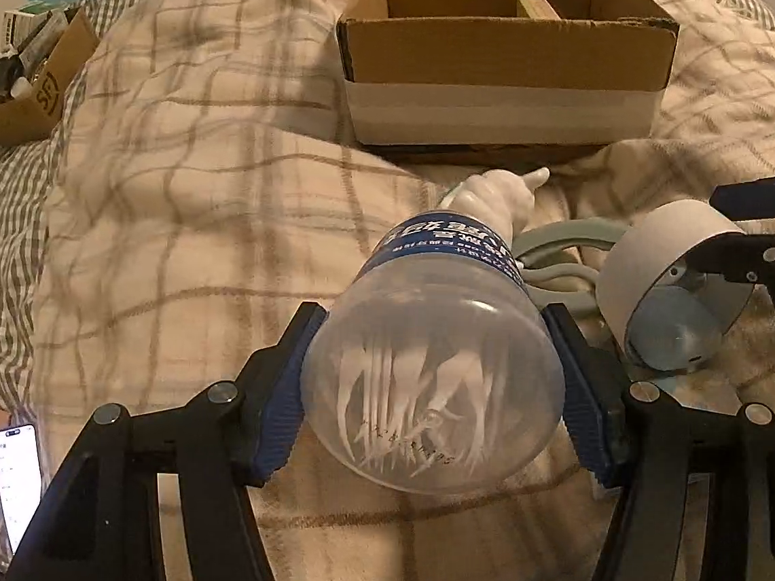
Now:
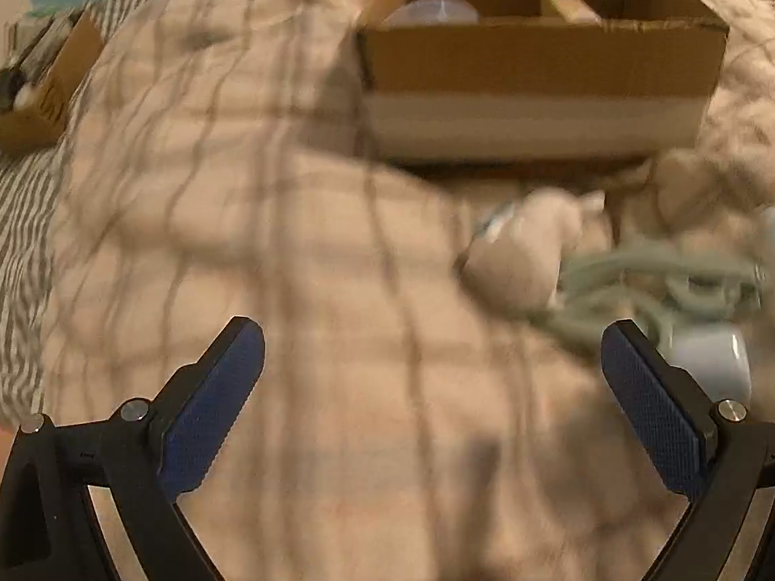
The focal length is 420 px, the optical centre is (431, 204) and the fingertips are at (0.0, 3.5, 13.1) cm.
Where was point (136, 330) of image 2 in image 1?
[131, 292]
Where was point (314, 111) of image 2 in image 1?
[298, 101]
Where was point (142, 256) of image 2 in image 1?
[138, 225]
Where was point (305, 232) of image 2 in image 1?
[288, 200]
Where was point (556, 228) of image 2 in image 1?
[506, 199]
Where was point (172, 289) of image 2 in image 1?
[167, 251]
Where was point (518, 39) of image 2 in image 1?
[487, 34]
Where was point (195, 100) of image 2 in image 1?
[189, 90]
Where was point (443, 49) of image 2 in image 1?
[418, 43]
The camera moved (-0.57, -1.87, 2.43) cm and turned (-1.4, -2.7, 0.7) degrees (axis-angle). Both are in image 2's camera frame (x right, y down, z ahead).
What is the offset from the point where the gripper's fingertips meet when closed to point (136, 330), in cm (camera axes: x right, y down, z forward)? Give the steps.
In image 1: (131, 292)
Lens distortion: too large to triangulate
Depth: about 15.0 cm
Right of the camera: about -13.5 cm
Down from the camera: about 5.8 cm
From the fingertips = (right, down, depth) - fingertips = (-13.5, 5.8, 15.0) - (0.0, 3.5, 13.1) = (-13.5, 2.3, 1.9) cm
Is that point where the fingertips would close? no
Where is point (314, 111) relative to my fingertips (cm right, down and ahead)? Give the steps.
In image 1: (298, 101)
Lens distortion: too large to triangulate
Depth: about 26.9 cm
Right of the camera: about -7.9 cm
Down from the camera: about -6.2 cm
From the fingertips = (right, down, depth) - fingertips = (-7.9, -6.2, 26.9) - (0.0, 3.5, 13.1) = (-7.9, -9.7, 13.8) cm
Is that point where the fingertips would close? no
